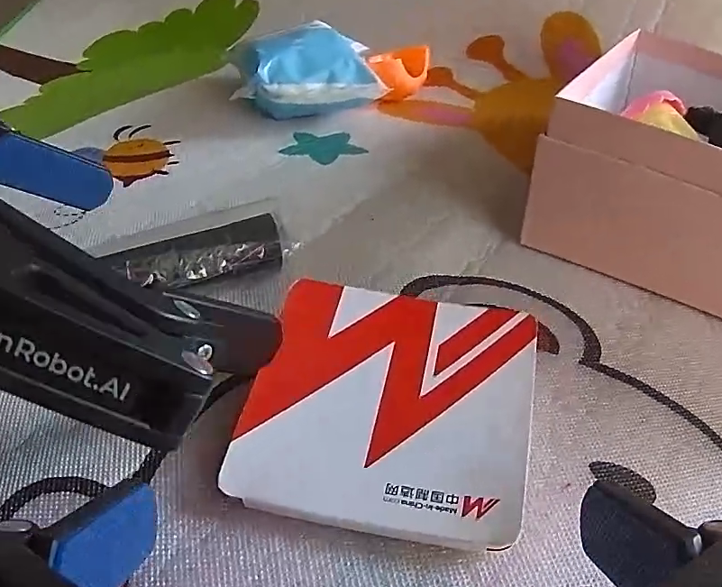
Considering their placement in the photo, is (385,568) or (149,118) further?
(149,118)

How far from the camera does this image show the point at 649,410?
208mm

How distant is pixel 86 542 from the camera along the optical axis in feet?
0.325

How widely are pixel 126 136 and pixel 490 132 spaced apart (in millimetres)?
216

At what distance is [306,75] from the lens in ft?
1.187

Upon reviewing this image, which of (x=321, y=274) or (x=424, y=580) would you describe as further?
(x=321, y=274)

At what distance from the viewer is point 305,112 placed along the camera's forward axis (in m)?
0.387

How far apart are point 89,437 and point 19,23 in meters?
0.550

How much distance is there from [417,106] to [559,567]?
326 mm

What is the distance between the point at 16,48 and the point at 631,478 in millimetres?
590

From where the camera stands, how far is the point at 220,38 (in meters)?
0.516

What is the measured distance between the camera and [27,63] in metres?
0.499

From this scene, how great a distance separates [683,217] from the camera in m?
0.237

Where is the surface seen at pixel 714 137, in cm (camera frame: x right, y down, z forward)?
(18.2, -8.3, 30.9)

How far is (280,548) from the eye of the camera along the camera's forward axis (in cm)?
16.1

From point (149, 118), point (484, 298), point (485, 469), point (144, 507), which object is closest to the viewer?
point (144, 507)

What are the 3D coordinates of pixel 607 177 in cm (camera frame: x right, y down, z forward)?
(9.6, -4.6, 24.8)
